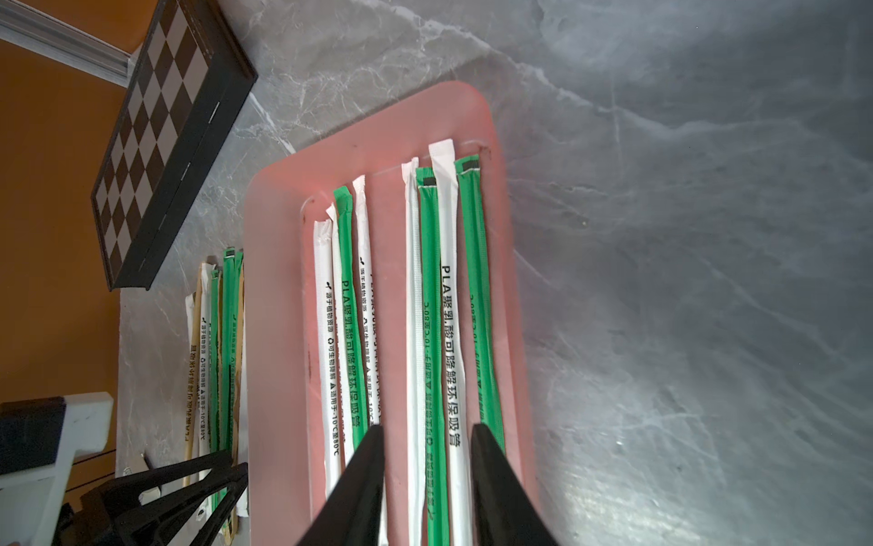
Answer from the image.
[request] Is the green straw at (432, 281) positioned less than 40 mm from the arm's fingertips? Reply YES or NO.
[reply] NO
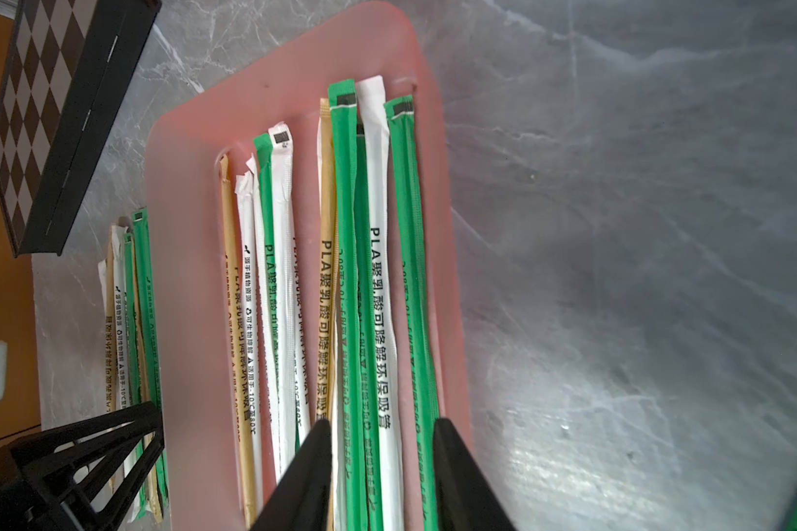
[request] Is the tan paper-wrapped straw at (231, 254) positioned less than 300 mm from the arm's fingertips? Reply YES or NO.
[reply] YES
